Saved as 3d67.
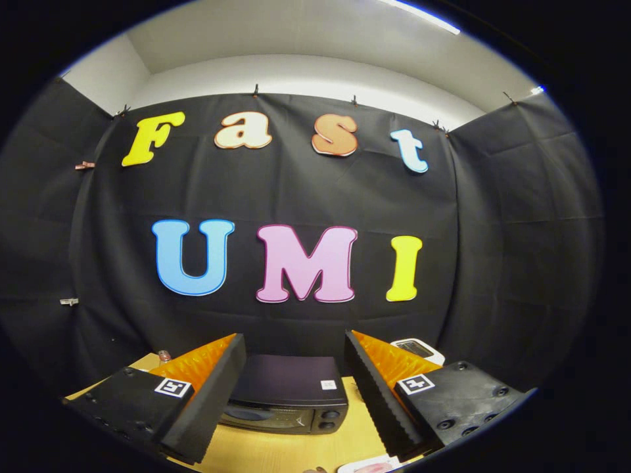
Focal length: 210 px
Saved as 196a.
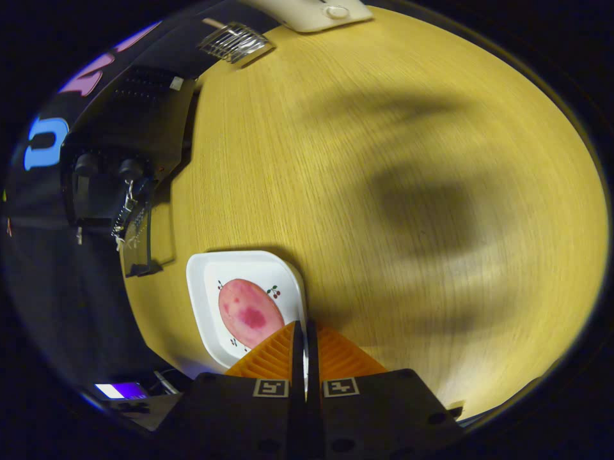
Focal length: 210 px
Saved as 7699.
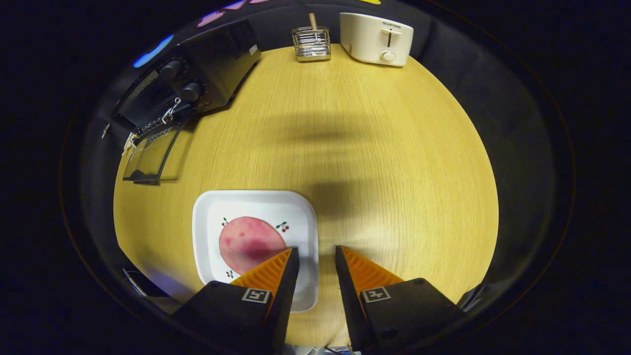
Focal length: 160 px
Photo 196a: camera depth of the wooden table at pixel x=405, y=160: 0.125m.
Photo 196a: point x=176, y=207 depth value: 0.254m.
